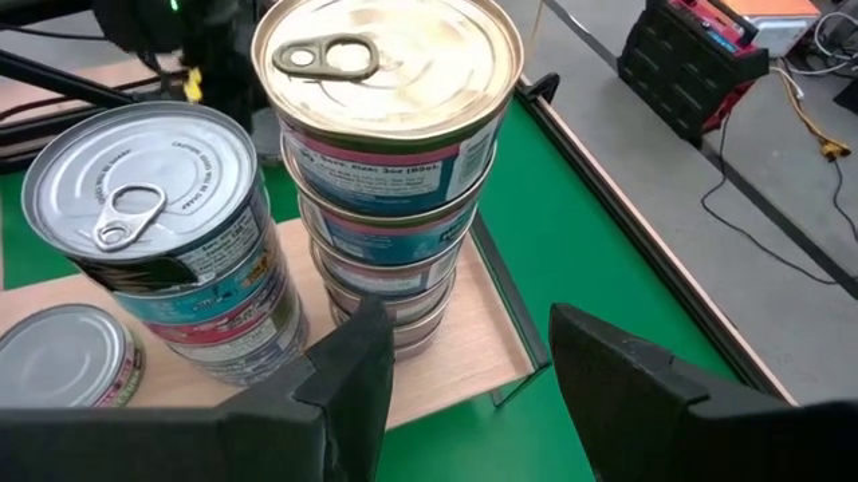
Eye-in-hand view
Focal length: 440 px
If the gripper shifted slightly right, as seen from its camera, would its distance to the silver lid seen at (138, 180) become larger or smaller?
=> Larger.
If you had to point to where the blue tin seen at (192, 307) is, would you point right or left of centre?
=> Left.
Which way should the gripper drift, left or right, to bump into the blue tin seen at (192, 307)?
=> Left.
